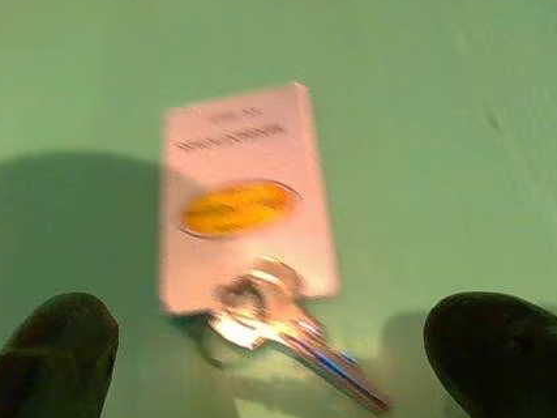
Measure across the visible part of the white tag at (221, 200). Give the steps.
Real size ~ 4.9 cm
Opposite edges: (160, 208), (322, 188)
Size in the image = sqrt((322 - 160)**2 + (208 - 188)**2) = 163 px
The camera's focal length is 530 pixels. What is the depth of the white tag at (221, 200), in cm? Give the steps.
Depth = focal length * real size / size in the image = 530 * 4.9 / 163 = 15.9 cm
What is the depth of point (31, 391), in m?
0.068
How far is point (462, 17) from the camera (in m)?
0.173
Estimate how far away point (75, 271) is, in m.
0.163
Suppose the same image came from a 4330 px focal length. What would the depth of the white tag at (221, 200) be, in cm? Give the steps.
Depth = focal length * real size / size in the image = 4330 * 4.9 / 163 = 130.2 cm
